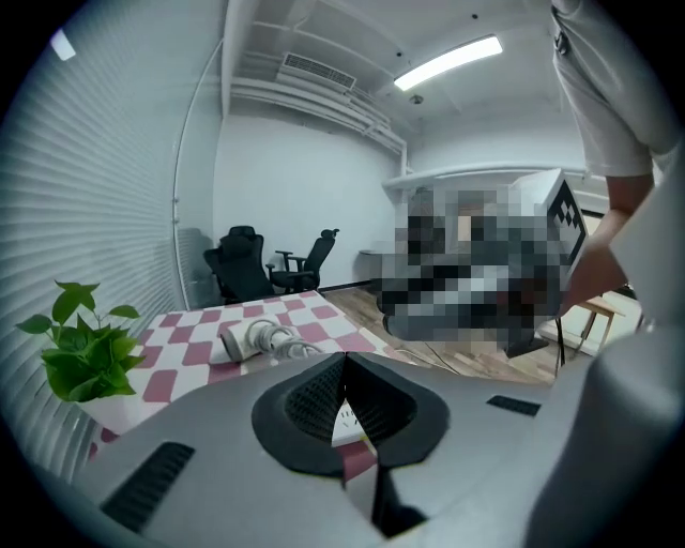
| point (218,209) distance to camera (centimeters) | 158 |
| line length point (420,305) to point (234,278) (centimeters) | 125 |
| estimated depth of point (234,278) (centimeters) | 104 |
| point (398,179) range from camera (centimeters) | 250 |
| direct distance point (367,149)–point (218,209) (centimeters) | 259 |
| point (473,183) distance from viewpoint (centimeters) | 181 |
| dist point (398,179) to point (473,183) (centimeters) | 123 |
